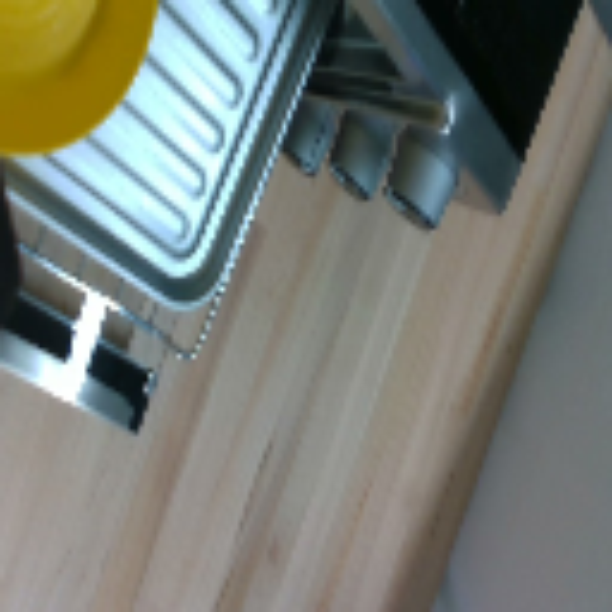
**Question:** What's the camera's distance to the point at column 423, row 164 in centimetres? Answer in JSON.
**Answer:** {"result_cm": 29.9}

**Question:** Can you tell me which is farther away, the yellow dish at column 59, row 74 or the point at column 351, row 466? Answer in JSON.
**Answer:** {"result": "point at column 351, row 466"}

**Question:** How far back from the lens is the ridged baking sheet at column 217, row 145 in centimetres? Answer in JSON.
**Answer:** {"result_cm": 33.8}

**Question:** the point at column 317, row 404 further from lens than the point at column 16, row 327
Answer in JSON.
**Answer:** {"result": true}

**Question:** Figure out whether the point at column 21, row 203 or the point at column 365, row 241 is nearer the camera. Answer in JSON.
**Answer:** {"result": "point at column 21, row 203"}

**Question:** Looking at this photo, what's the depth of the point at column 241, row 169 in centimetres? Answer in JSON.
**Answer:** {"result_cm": 34.6}

